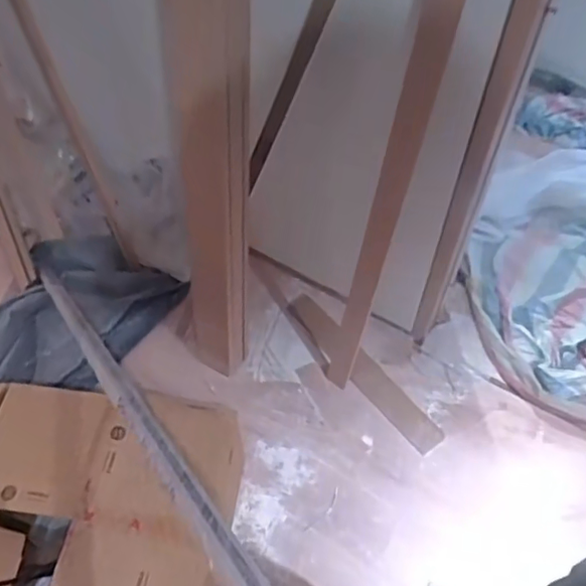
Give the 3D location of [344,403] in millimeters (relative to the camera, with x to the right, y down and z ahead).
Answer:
(128, 271, 1413)

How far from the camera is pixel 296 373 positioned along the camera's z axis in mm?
1466

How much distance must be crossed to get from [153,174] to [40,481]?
809 mm

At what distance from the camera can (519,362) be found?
143.8 centimetres

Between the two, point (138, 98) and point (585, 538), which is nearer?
point (585, 538)

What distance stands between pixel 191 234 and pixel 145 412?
1.662 ft

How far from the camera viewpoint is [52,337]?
1454 millimetres

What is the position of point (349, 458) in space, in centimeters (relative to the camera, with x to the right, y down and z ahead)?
(13.2, 38.6, 133.6)

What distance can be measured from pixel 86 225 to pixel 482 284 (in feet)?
3.55

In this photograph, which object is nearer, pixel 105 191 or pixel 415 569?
pixel 415 569

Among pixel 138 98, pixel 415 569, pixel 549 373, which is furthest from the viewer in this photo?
pixel 138 98

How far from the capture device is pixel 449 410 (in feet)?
4.60

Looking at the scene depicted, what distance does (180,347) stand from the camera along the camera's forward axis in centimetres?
146.8

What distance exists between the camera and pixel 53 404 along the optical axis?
1.16 meters

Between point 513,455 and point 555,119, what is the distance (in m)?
1.06

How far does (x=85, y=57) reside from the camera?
1.52 m

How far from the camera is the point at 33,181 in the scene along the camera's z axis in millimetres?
1414

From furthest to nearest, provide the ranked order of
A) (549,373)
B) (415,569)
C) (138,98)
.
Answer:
(138,98)
(549,373)
(415,569)

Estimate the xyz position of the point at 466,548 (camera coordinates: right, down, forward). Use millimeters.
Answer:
(379, 558, 1250)

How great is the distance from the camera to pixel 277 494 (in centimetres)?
130.0

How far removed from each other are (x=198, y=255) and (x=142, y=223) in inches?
13.15

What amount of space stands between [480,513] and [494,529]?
43mm

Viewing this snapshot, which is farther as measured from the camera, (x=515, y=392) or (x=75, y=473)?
(x=515, y=392)
